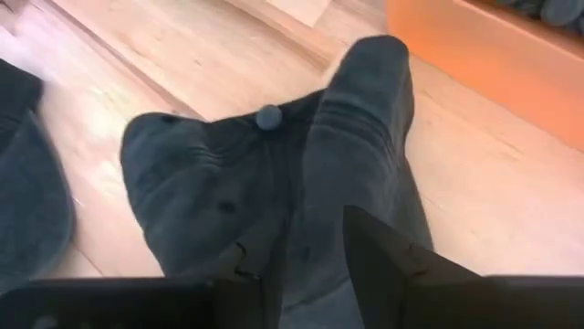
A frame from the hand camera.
* **the hat at pixel (232,175) horizontal offset from tool tip (cm; positive means right):** -5
